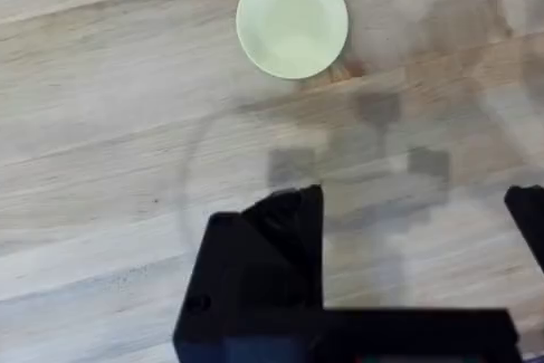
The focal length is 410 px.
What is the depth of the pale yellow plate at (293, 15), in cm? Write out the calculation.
Physical span ≈ 11.5 cm
Edge pixels: (236, 21), (347, 21)
Span in pixels = 347 - 236 = 111 px
Distance = focal length × physical span / span in pixels = 410 × 11.5 / 111 = 42.5 cm
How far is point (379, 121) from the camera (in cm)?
43.9
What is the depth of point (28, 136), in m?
0.424
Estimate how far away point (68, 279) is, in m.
0.438
